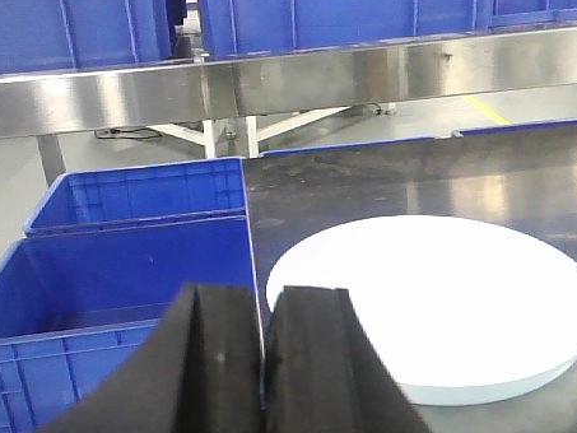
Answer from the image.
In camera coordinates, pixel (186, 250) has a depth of 118 cm.
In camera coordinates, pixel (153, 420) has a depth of 7 cm.
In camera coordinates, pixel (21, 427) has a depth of 90 cm.
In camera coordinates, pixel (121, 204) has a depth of 147 cm.
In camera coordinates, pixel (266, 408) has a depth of 9 cm.
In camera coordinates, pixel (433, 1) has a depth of 69 cm.
